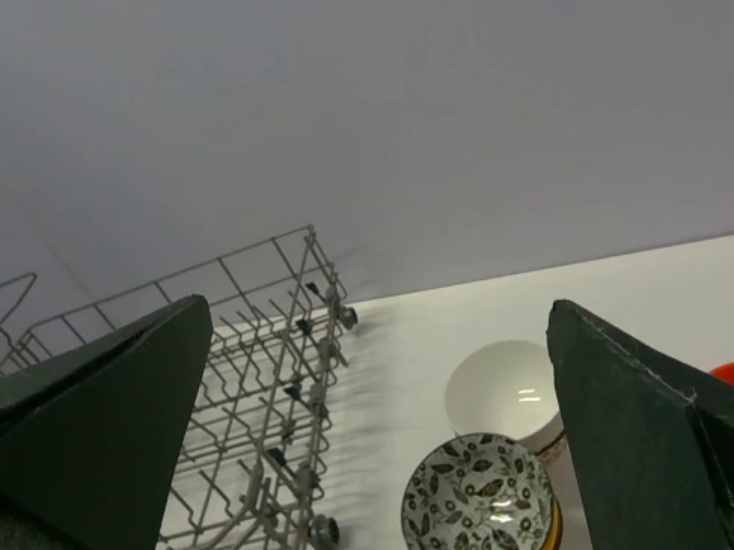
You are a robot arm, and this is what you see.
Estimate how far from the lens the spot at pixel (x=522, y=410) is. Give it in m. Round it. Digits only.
0.56
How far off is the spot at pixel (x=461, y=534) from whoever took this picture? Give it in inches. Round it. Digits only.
19
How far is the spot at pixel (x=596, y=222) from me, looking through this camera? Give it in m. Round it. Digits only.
0.73
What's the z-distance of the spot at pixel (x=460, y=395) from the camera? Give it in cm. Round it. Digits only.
57
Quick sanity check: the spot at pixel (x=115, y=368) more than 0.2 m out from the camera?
No.
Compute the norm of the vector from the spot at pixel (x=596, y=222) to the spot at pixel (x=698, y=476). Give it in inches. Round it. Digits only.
28
